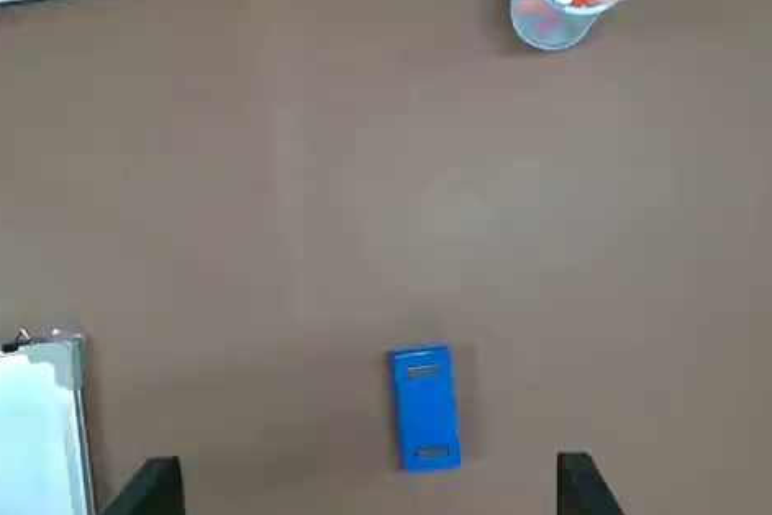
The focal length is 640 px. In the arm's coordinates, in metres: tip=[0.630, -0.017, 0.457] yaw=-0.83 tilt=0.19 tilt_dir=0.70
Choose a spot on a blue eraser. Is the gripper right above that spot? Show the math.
Blue eraser: at (425, 384)
Going straight down, the gripper lands at: (400, 330)
Error right in the picture ≈ 0.022 m
Error up in the picture ≈ -0.046 m
Picture right, in the arm's axes = (cos(yaw), sin(yaw)) = (cos(-0.83), sin(-0.83)) = (0.675, -0.738)
Picture up, in the arm's axes = (-sin(yaw), cos(yaw)) = (0.738, 0.675)
Move = error right × picture right + error up × picture up = 0.022 × (0.675, -0.738) + (-0.046) × (0.738, 0.675) = (-0.019, -0.047) m
Goal = tip + move = (0.630, -0.017) + (-0.019, -0.047) = (0.611, -0.064) m
Distance to move = √((-0.019)² + (-0.047)²) = 0.051 m
Lined up (within 0.02 m)? 0.051 ≥ 0.02, so no
